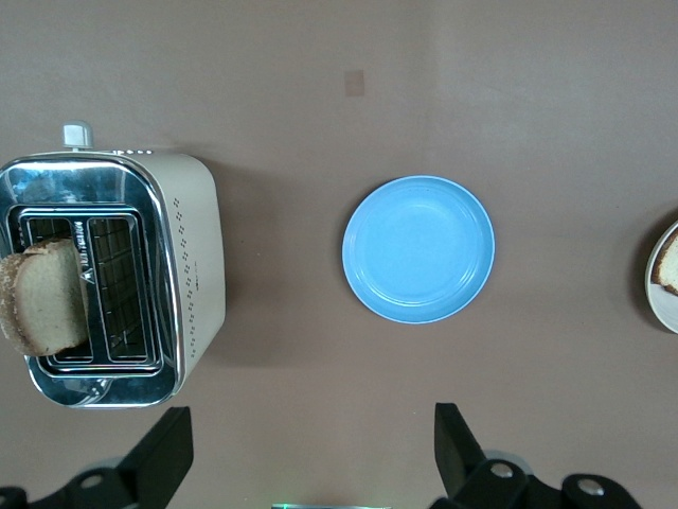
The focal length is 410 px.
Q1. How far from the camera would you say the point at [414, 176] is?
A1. ~518mm

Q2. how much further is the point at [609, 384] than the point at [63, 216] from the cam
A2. ~260mm

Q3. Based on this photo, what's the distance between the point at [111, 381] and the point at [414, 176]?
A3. ~406mm

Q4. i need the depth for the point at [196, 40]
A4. ~485mm

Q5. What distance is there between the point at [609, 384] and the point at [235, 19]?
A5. ~721mm

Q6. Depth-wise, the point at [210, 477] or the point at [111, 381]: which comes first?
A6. the point at [111, 381]

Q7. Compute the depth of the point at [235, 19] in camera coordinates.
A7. ~480mm

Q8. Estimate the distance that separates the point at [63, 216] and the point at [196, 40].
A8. ~268mm

